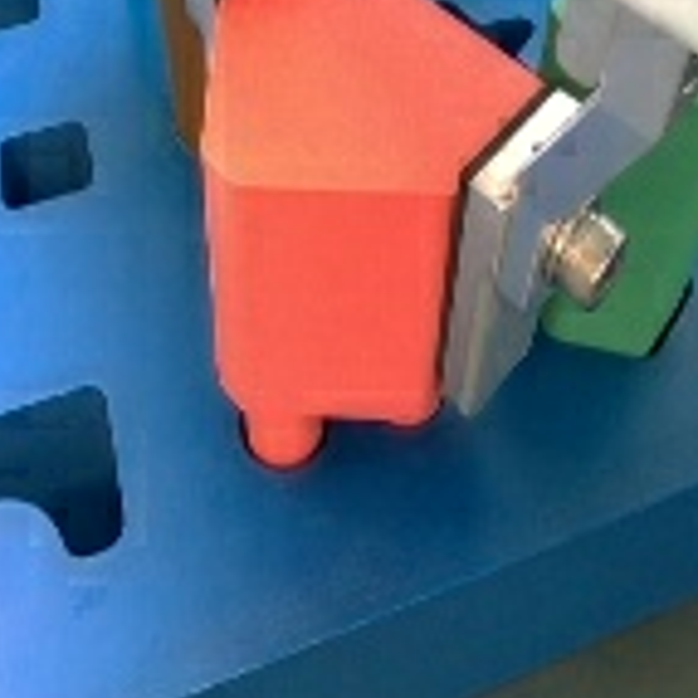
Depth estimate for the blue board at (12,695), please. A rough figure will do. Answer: It's 13 cm away.
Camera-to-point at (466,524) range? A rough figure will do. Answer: 15 cm from the camera.
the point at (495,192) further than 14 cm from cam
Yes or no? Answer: no
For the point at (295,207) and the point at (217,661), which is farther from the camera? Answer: I think the point at (217,661).
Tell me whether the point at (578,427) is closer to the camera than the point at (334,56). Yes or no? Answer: no
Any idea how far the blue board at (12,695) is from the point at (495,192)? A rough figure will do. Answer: Straight line: 10 cm.
